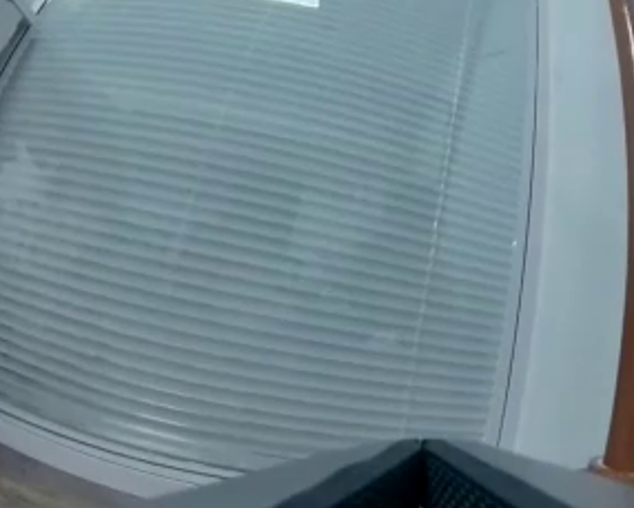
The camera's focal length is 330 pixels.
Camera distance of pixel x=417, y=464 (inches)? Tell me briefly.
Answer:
Roughly 3 inches.
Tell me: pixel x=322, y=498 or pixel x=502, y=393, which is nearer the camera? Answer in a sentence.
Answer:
Pretty sure it's pixel x=322, y=498.
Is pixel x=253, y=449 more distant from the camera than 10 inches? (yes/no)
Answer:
Yes
